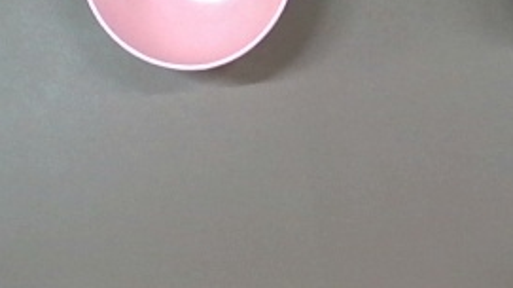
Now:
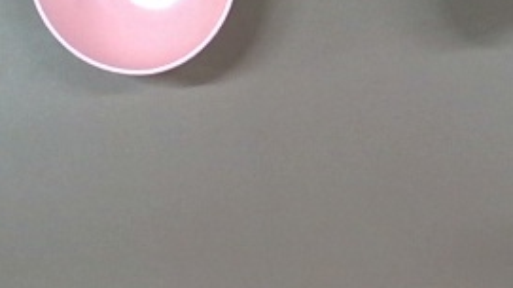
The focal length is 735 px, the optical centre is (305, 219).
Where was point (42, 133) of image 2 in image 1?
[92, 133]
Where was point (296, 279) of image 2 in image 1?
[354, 286]
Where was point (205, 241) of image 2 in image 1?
[258, 246]
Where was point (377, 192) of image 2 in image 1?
[440, 194]
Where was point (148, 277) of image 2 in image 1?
[199, 283]
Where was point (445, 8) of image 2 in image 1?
out of view
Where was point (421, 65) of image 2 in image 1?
[487, 60]
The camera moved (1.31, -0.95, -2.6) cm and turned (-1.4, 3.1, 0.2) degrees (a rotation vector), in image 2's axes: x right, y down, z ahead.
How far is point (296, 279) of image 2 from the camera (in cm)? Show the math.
Same point in image 1: (354, 286)
Lens distortion: small
Without the rotation = (354, 286) rotated by (1.4, -3.1, -0.2) degrees = (314, 268)
Disparity in x = 314 - 296 = 18 px
Pixels from centre = 314 - 305 = 9 px
Depth = (focal length * move right - pixels from centre * move ahead) / disparity = (735 * 1.31 - 9 * (-2.6)) / 18 = (962.85 - (-23.4)) / 18 = 986.25 / 18 = 54.8 cm
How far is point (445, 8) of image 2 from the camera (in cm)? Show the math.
Same point in image 1: out of view, so can't triangulate
Depth by eye ≈ 51.2 cm
